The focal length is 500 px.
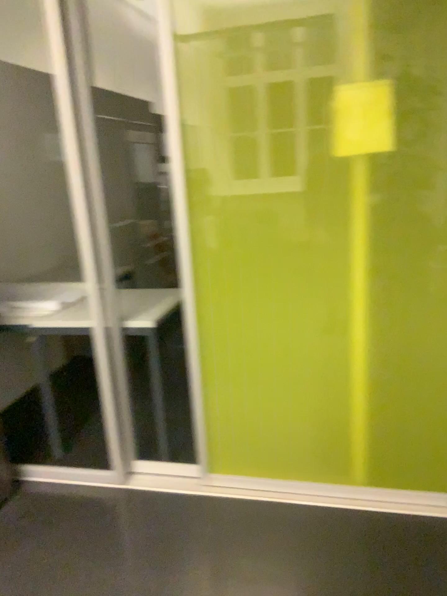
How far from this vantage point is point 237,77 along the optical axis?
1.76m

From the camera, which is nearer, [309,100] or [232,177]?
[309,100]

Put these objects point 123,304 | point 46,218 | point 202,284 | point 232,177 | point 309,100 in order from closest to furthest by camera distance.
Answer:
point 309,100 < point 232,177 < point 202,284 < point 123,304 < point 46,218

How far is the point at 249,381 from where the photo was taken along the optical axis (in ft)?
6.74

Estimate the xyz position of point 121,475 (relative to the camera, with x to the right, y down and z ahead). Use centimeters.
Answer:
(-46, 83, 226)

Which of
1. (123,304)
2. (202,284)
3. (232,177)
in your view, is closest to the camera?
(232,177)

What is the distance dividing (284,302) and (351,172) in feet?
1.78

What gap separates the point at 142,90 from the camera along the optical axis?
180 cm

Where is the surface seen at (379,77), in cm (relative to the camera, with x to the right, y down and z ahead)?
(52, -71, 166)

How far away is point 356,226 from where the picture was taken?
1.80 metres

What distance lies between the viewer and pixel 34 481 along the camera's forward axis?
89.6 inches

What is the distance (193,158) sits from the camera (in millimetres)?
1847

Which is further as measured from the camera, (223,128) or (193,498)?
(193,498)

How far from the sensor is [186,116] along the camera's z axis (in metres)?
1.80

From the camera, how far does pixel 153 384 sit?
9.89ft

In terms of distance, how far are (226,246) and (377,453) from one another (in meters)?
1.03

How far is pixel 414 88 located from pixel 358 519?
62.4 inches

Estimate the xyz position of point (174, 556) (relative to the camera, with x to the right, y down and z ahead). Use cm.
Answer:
(-17, 96, 181)

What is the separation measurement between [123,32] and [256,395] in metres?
1.49

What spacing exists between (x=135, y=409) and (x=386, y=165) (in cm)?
196

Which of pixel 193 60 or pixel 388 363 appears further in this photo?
pixel 388 363

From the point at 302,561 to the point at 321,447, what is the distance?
1.49 ft

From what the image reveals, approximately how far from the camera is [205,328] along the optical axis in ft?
6.63
